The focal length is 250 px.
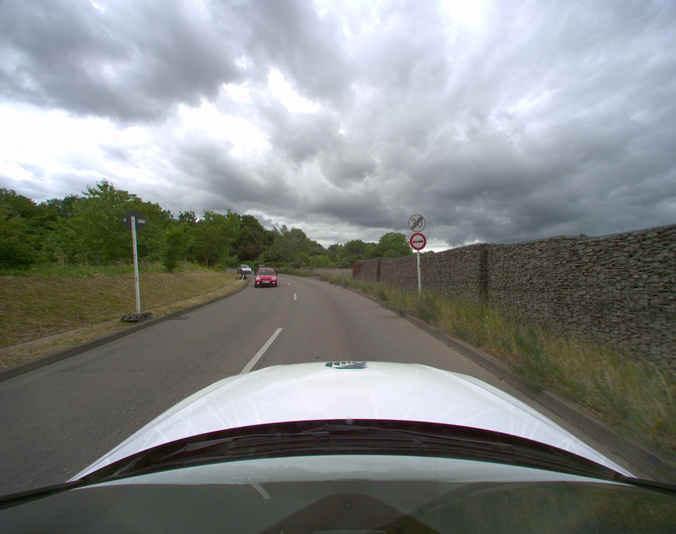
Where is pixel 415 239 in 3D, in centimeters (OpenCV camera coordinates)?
(248, -88, 856)

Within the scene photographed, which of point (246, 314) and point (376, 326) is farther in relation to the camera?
point (246, 314)

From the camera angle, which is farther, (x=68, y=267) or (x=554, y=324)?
(x=68, y=267)

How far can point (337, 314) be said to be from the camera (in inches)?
323

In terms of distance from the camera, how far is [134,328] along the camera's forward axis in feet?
21.4

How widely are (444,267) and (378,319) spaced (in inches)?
115

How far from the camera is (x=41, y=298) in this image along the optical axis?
22.3ft

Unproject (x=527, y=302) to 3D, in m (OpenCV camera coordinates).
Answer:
(3.86, 0.76, 5.29)

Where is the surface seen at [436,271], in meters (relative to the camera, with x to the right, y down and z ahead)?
(3.28, 0.21, 8.84)

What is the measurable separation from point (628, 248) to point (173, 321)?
10.2 meters

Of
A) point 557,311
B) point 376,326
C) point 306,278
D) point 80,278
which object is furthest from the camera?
point 306,278

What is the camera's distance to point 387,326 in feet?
21.4

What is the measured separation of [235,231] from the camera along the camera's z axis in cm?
3161

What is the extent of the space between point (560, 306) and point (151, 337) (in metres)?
8.54

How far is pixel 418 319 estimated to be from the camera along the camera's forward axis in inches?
263

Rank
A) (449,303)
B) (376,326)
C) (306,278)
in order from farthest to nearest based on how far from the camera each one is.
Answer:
(306,278)
(376,326)
(449,303)

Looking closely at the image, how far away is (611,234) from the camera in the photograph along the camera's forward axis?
11.9 ft

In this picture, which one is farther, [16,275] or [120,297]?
[120,297]

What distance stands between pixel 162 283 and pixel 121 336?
732 cm

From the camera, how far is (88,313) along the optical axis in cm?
723

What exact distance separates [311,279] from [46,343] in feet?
77.6

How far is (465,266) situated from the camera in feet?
23.7

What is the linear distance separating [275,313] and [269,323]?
1807mm
